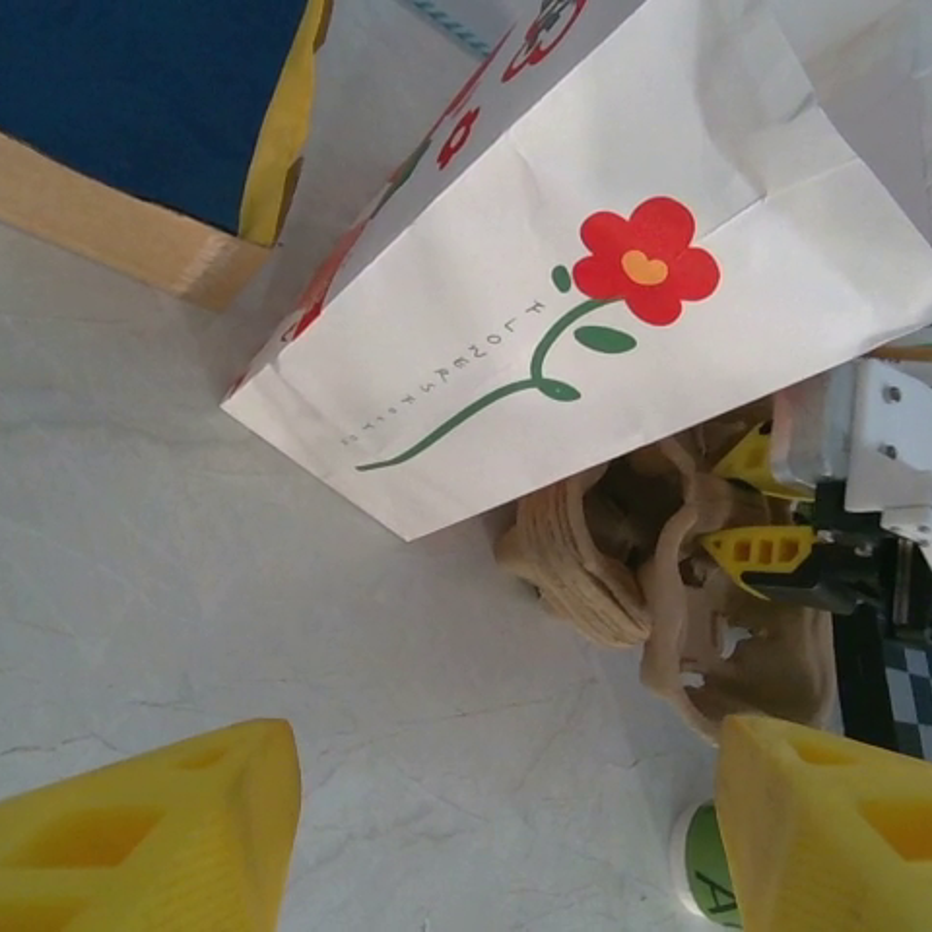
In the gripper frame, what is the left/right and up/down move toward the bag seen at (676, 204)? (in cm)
Right by 4.5 centimeters and up by 4.7 centimeters
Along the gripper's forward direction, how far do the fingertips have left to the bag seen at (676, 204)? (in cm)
13.9 centimeters
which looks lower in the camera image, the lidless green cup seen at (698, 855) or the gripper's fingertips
The lidless green cup seen at (698, 855)
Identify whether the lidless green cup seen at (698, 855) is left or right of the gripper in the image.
Right
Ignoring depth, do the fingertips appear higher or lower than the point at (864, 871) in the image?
Higher
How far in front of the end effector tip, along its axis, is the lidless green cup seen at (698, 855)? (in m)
0.215 meters
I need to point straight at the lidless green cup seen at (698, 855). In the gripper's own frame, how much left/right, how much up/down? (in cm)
Right by 10.9 centimeters and down by 30.4 centimeters
